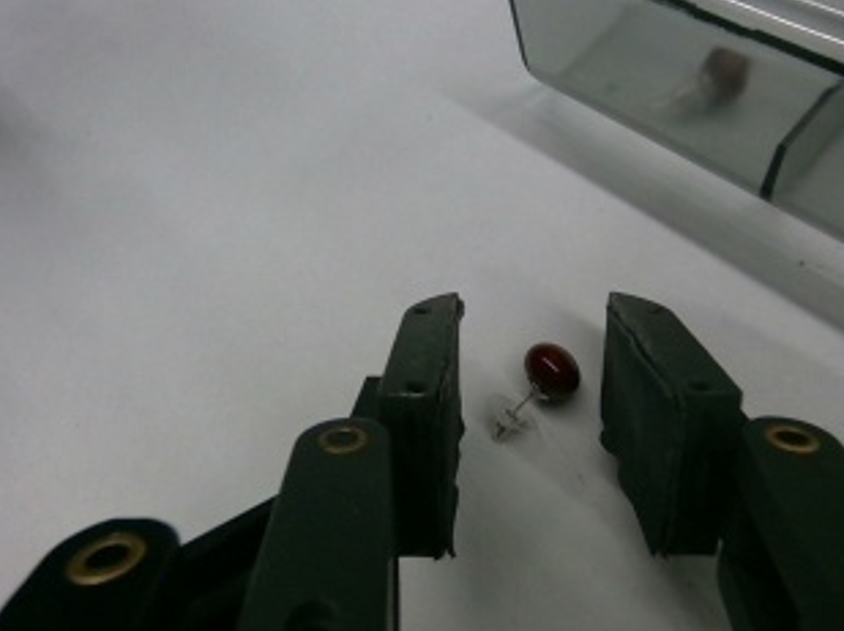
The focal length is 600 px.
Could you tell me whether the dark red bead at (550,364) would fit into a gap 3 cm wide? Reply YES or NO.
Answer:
YES
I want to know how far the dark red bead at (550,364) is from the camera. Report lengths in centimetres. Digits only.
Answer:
10.6
